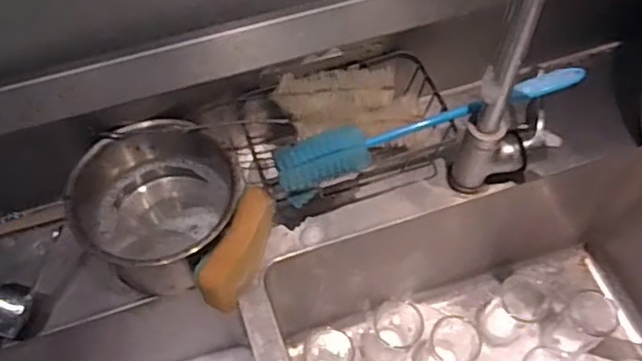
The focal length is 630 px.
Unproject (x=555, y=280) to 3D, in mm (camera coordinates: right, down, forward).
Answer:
(355, 151, 946)

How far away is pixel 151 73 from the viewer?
2.784 feet

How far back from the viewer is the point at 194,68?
2.890 ft

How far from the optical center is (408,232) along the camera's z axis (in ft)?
2.741

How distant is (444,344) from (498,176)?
11.01 inches

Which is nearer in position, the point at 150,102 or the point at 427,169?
the point at 150,102

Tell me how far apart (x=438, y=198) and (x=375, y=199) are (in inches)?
2.74

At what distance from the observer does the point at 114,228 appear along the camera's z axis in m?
0.624

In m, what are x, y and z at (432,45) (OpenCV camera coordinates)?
(0.127, -0.154, 0.713)

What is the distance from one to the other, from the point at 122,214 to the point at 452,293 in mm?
510

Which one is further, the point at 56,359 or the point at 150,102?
the point at 56,359

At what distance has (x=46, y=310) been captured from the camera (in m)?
0.626

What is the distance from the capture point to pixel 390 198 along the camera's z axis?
692mm

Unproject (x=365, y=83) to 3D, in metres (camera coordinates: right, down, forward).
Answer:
(0.047, -0.102, 0.655)

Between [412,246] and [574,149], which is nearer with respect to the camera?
[574,149]

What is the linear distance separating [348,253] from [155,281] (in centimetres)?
27.2

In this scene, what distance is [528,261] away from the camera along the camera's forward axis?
0.959 m

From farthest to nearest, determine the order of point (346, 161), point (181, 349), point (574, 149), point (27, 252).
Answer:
point (181, 349), point (574, 149), point (27, 252), point (346, 161)

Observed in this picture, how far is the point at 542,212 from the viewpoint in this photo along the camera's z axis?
35.72 inches

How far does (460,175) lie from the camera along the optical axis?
0.670m

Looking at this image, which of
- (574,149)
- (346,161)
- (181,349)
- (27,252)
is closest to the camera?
(346,161)

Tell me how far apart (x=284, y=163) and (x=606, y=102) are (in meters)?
0.439

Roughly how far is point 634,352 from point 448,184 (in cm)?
42.8
